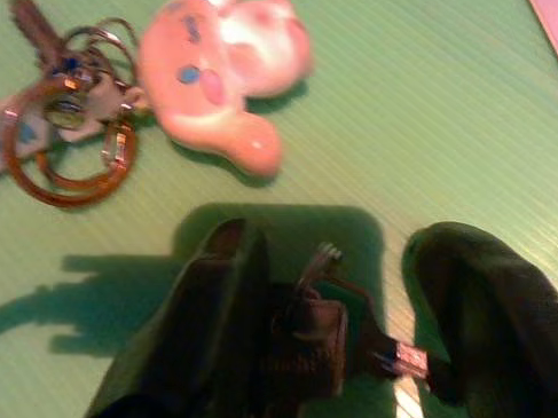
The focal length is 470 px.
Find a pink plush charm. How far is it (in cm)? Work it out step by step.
Position in the image: (215, 49)
Edges: (191, 147), (252, 0)
Span in pixels = sqrt((252 - 191)^2 + (147 - 0)^2) = 159 px
True span: about 3.7 cm
Distance from the camera = focal length * true span / span in pixels = 470 * 3.7 / 159 = 10.9 cm
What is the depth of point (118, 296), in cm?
10.9
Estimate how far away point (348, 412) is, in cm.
9.6
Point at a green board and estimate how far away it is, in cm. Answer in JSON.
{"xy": [438, 112], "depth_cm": 12.4}
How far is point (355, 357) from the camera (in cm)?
10.0
